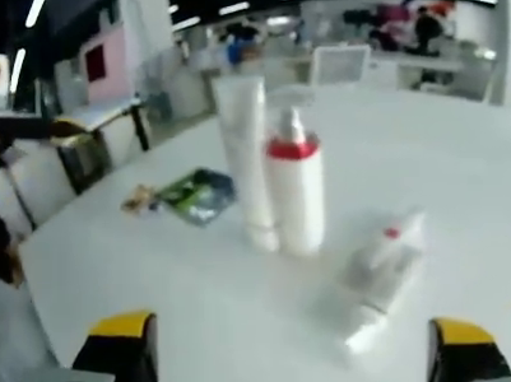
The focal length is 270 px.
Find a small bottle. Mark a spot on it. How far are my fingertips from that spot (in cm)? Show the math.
Where the fingertips would meet: pixel (315, 305), depth ≈ 12.8 cm
Small bottle: pixel (295, 149), depth ≈ 21.8 cm
Forward = object depth − fingertip depth = 21.8 − 12.8 = 9.0 cm
Right of the fingertips ≈ -0.9 cm
Down from the fingertips ≈ -9.2 cm
Straight-line distance = √(forward² + right² + down²) = √(9.0² + (-0.9)² + (-9.2)²) = 12.9 cm
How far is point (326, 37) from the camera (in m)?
3.190
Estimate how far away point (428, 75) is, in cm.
213.0
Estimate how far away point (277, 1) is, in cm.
314.1
